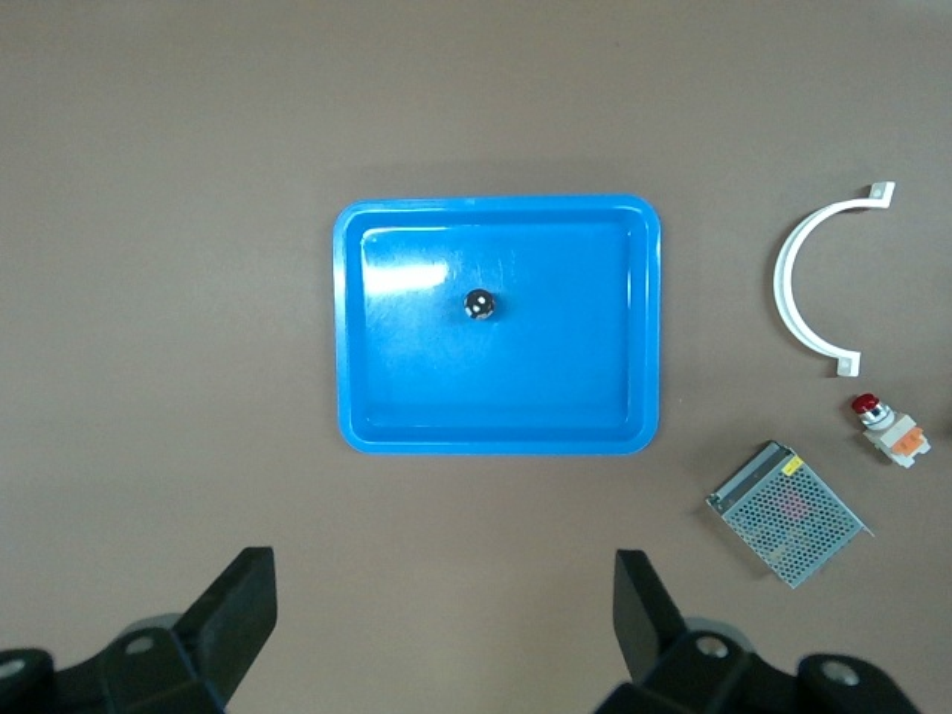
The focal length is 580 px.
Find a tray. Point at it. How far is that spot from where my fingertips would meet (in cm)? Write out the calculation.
Where the fingertips would meet: at (444, 581), depth ≈ 16.4 cm
Tray: at (497, 432), depth ≈ 62.3 cm
Ahead = object depth − fingertip depth = 62.3 − 16.4 = 45.9 cm
Right of the fingertips ≈ 2.9 cm
Down from the fingertips ≈ 1.2 cm
Distance = √(ahead² + right² + down²) = √(45.9² + 2.9² + 1.2²) = 46.0 cm
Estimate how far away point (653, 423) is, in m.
0.595
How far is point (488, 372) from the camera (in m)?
0.624
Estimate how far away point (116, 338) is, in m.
0.638
